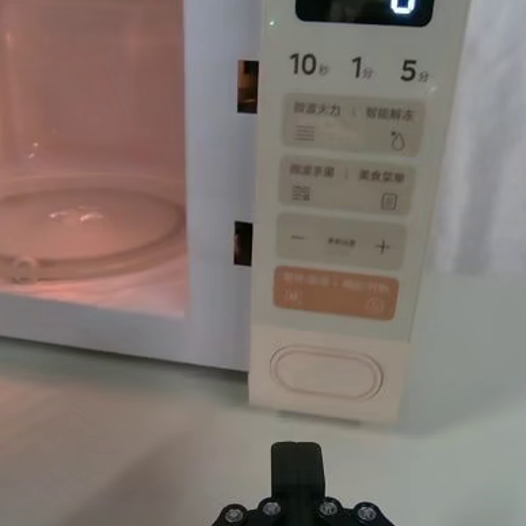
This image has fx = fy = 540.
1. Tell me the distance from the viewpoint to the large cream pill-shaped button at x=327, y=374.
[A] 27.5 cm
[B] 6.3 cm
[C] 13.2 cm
A
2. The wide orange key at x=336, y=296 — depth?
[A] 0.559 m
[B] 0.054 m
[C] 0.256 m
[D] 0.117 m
C
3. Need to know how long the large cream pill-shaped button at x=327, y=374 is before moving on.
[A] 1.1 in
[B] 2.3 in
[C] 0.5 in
B
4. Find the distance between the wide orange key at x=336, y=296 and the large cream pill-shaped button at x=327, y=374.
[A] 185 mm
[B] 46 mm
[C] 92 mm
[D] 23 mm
B
